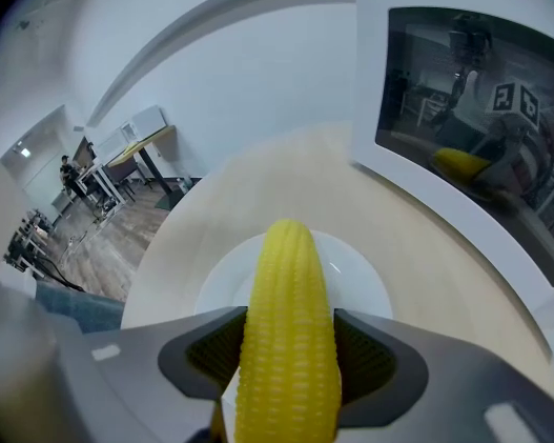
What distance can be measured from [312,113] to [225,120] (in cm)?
68.4

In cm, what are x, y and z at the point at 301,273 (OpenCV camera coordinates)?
(1.4, 3.0, 9.0)

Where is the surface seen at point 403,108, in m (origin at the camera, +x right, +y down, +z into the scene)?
(0.135, -0.129, 0.125)

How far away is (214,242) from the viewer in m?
0.181

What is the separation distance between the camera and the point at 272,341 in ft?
0.214

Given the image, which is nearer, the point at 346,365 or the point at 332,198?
the point at 346,365

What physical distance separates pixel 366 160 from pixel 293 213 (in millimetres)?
138

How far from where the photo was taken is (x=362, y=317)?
2.51 inches

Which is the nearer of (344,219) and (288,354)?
(288,354)

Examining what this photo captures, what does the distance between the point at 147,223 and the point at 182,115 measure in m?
1.168

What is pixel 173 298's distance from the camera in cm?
14.0

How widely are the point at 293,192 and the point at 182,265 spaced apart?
0.170 m

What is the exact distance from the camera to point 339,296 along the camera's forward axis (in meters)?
0.113

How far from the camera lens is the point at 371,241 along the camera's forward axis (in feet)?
0.482

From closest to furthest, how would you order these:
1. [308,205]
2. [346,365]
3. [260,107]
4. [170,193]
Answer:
[346,365] < [308,205] < [260,107] < [170,193]

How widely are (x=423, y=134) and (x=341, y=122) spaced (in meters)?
0.394

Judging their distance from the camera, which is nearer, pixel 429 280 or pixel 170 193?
pixel 429 280

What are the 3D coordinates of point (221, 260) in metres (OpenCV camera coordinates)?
(-0.054, 0.037, 0.147)

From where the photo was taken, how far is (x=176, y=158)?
162.7 centimetres

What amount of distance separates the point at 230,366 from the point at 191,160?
190.3 cm

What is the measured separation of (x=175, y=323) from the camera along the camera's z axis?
0.054 metres

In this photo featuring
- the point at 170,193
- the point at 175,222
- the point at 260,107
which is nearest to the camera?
the point at 175,222

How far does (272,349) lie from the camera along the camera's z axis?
0.062 metres
